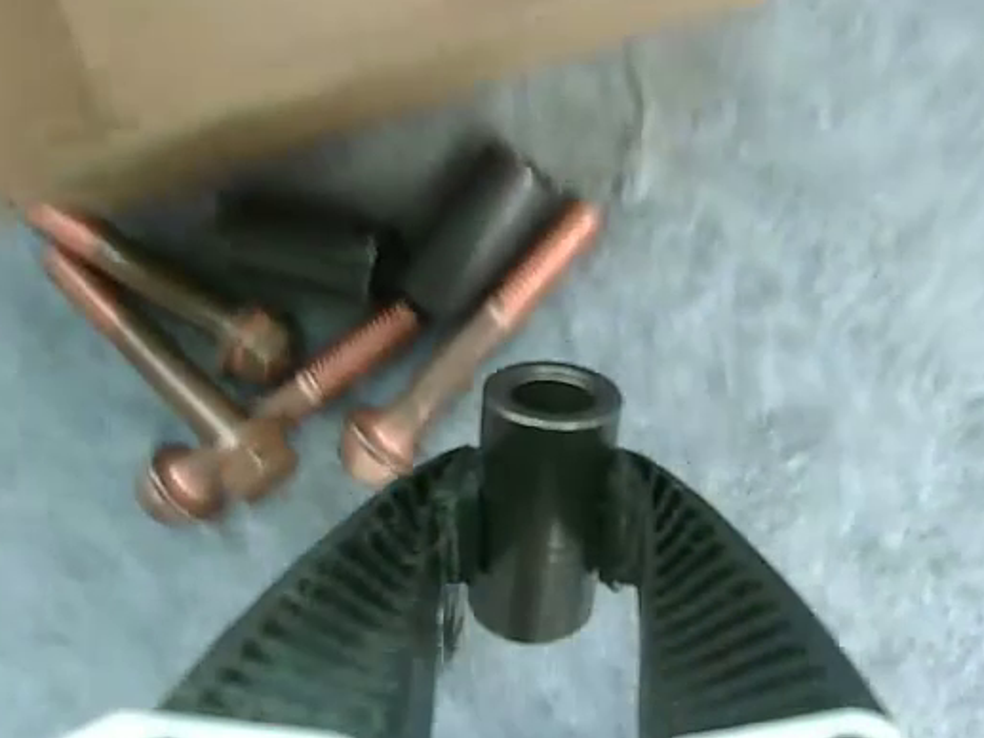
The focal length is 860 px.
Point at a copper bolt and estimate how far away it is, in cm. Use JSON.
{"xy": [381, 440], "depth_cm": 18.0}
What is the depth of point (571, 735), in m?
0.20
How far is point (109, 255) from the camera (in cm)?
18.6
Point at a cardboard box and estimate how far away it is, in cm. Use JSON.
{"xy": [177, 16], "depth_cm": 18.2}
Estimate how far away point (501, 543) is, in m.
0.12
